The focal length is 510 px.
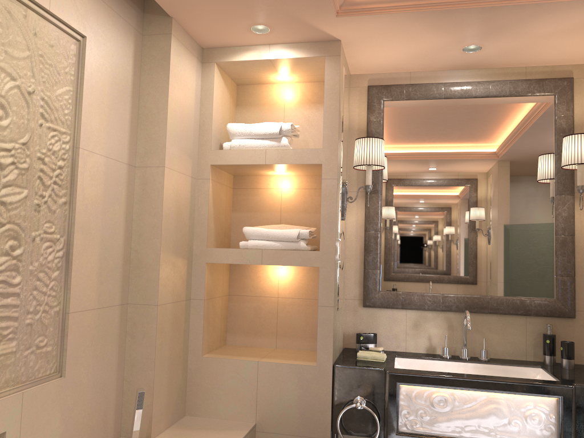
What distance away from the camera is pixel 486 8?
7.31 ft

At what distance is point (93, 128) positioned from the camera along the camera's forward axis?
206cm

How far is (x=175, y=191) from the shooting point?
8.10 ft

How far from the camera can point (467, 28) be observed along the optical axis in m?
2.43

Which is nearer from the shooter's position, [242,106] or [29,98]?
[29,98]

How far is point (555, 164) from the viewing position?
109 inches

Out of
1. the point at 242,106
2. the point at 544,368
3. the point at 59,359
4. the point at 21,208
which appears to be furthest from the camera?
the point at 242,106

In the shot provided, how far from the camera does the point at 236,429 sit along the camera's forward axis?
96.4 inches

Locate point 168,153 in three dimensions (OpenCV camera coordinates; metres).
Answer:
(-0.58, -0.31, 2.39)

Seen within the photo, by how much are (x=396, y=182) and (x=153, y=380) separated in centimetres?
169

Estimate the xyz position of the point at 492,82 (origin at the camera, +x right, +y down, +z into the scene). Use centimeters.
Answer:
(114, -78, 287)

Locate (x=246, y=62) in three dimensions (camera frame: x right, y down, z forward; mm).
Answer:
(-245, -847, 2736)

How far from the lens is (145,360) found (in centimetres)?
230

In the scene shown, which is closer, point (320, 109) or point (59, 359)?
point (59, 359)

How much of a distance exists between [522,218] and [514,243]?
0.48 ft

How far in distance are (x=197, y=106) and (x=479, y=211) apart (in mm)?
1667

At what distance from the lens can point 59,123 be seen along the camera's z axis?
1.90 m

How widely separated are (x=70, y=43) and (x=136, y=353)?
1354mm

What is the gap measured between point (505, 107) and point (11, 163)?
2.49 metres

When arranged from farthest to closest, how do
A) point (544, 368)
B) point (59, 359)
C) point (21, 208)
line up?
point (544, 368) → point (59, 359) → point (21, 208)

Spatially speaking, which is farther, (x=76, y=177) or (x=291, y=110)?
(x=291, y=110)

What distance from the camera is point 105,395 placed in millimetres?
2177

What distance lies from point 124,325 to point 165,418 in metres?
0.50
